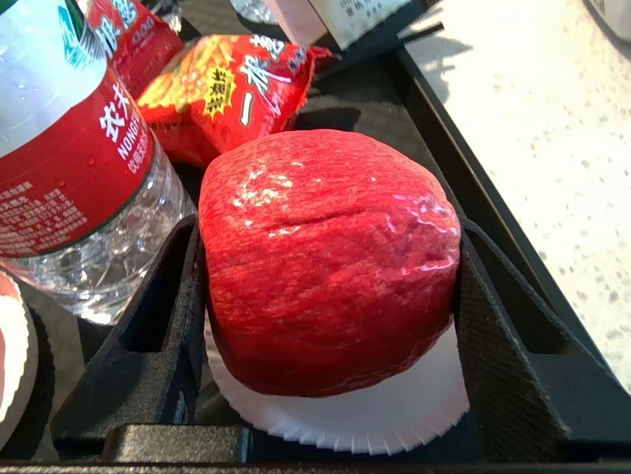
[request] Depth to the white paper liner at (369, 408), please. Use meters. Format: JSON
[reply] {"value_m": 0.137}
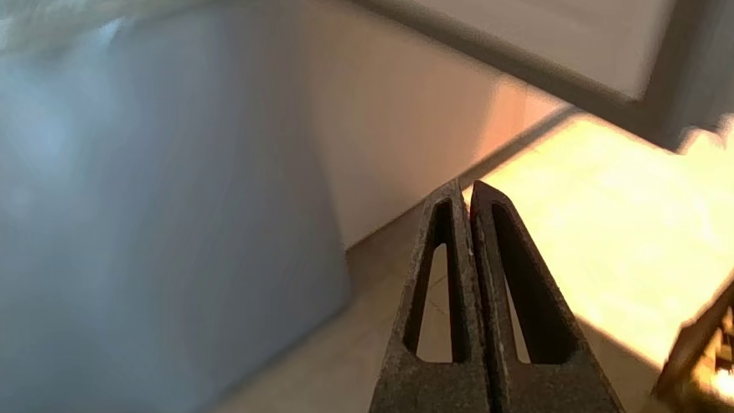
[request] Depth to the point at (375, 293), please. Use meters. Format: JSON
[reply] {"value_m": 1.325}
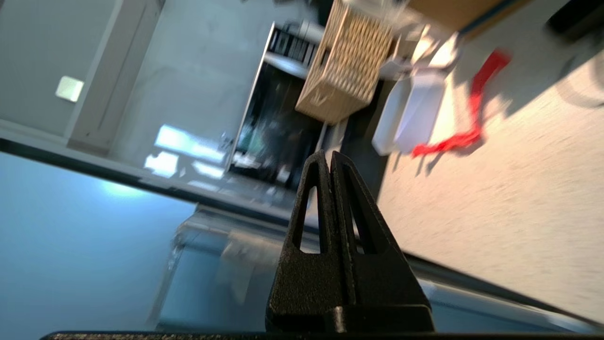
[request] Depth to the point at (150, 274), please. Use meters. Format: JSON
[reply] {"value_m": 0.672}
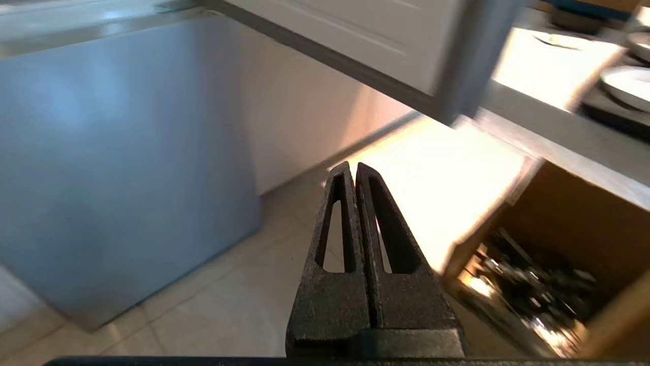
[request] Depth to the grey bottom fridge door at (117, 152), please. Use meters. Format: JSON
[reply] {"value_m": 0.690}
